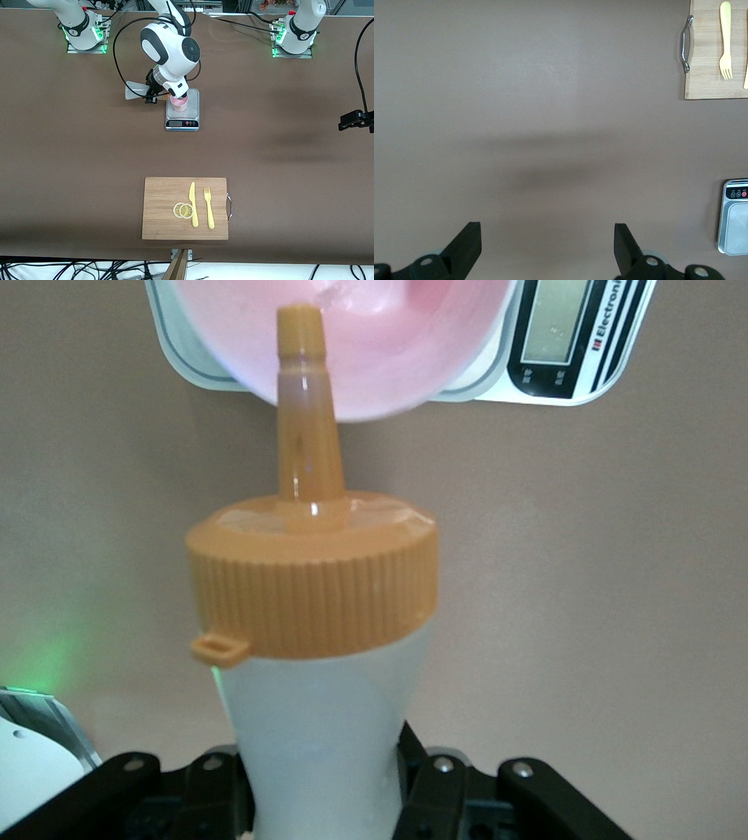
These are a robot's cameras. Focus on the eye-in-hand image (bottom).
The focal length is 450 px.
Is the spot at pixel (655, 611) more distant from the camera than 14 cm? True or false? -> True
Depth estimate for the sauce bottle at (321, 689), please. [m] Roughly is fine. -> 0.09 m
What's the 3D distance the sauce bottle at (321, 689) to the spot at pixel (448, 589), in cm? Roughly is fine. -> 23 cm
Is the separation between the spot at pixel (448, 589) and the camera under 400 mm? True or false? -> True
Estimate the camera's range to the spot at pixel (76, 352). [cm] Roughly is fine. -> 23 cm
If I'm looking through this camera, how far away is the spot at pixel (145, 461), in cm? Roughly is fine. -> 27 cm
